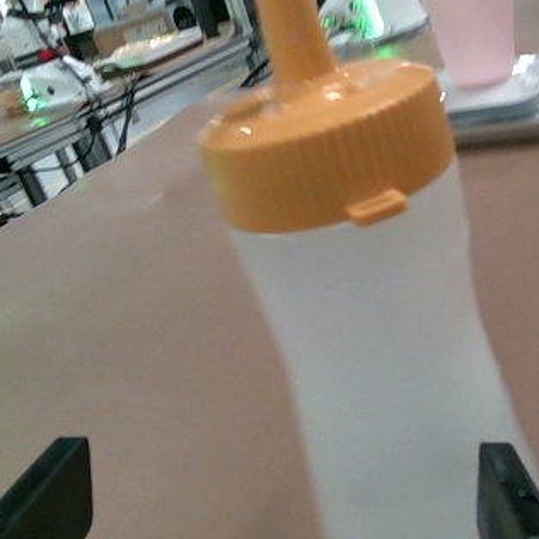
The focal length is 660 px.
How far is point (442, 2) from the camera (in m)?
0.542
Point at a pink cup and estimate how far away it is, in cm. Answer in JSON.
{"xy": [471, 7], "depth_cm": 53.7}
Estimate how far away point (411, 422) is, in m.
0.163
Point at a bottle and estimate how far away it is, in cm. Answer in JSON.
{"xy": [331, 164], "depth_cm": 13.4}
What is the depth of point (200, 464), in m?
0.287
